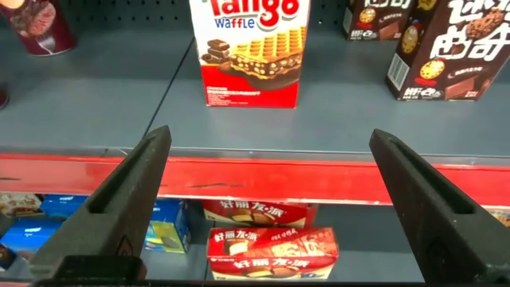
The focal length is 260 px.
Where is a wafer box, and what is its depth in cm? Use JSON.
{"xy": [250, 31], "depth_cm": 23.4}
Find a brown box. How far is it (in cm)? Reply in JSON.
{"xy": [452, 53], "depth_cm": 25.4}
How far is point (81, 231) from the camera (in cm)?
6.8
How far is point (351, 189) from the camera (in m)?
0.239
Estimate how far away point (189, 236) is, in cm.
60.9
